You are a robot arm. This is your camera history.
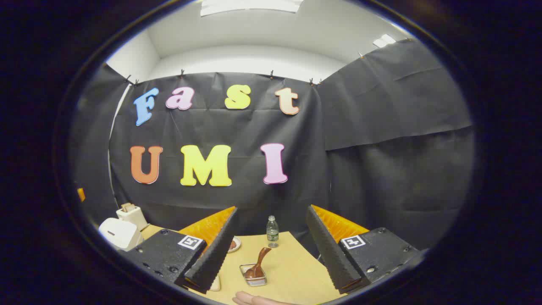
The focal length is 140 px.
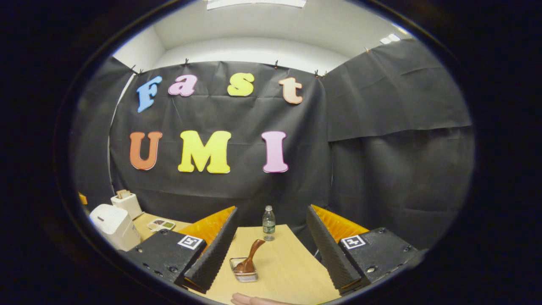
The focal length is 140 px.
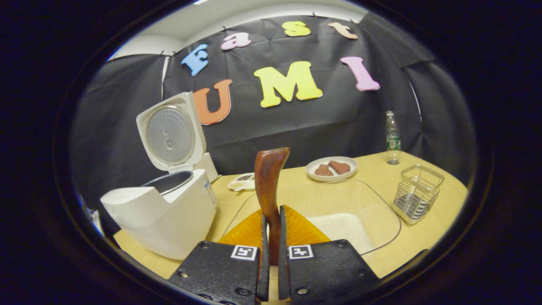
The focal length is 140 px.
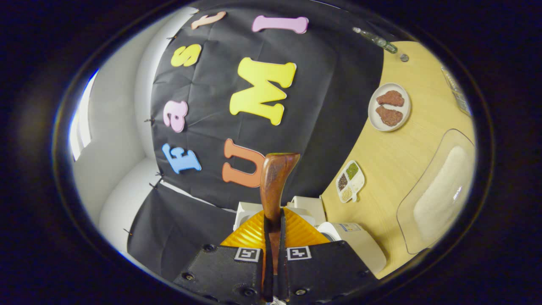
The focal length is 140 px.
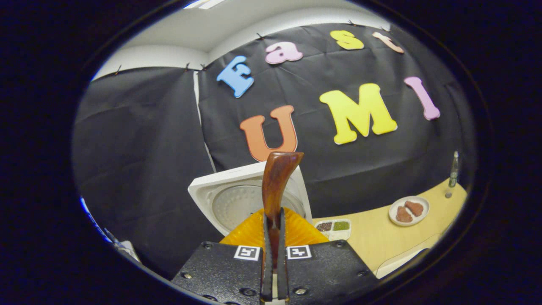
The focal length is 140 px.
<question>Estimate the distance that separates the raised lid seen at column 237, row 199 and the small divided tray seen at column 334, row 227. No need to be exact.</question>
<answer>Straight line: 19 inches.</answer>
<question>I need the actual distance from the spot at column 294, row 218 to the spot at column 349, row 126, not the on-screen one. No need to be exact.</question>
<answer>approx 24 inches</answer>
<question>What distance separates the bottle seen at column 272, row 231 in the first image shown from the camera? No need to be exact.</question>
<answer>Depth: 22 inches.</answer>
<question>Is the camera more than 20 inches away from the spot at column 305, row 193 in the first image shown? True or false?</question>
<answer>True</answer>
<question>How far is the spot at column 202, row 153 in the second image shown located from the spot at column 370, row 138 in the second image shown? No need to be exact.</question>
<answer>roughly 42 inches</answer>
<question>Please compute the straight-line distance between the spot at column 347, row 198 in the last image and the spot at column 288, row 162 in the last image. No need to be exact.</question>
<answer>That's roughly 26 inches.</answer>
